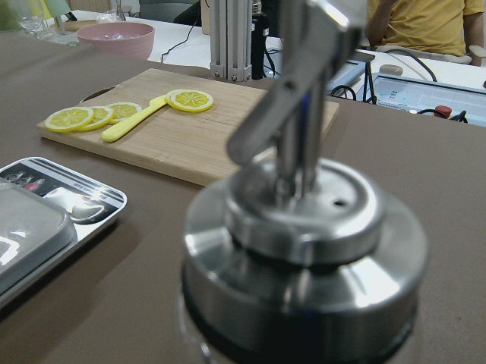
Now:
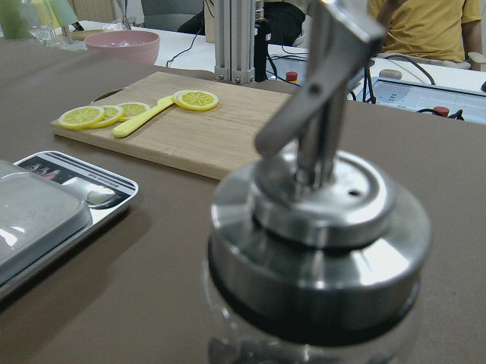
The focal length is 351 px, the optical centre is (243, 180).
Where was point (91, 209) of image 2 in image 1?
[75, 224]
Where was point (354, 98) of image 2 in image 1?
[354, 97]
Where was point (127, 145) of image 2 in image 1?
[117, 150]
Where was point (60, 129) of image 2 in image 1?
[47, 132]
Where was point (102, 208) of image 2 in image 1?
[87, 223]
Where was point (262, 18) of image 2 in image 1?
[260, 12]
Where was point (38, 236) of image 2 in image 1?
[16, 259]
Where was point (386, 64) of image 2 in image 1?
[386, 59]
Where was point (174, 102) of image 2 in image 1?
[167, 103]
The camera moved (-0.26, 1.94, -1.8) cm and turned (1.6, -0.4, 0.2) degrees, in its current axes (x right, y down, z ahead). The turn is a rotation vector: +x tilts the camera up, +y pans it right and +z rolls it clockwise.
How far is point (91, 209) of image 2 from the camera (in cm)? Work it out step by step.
Match in image 1: (75, 224)
Lens distortion: small
Without the rotation = (75, 224) rotated by (-1.6, 0.4, -0.2) degrees = (78, 234)
Parallax in y = 234 - 209 = 25 px
Pixels from centre = 234 - 180 = 54 px
Depth = (focal length * move down - pixels from centre * move ahead) / parallax = (351 * 1.94 - 54 * (-1.8)) / 25 = (680.94 - (-97.2)) / 25 = 778.14 / 25 = 31.1 cm
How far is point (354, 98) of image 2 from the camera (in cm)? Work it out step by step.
Match in image 1: (354, 97)
Lens distortion: small
Without the rotation = (354, 97) rotated by (-1.6, 0.4, -0.2) degrees = (356, 107)
Parallax in y = 107 - 98 = 9 px, too small to triangulate
Depth ~ 66.0 cm
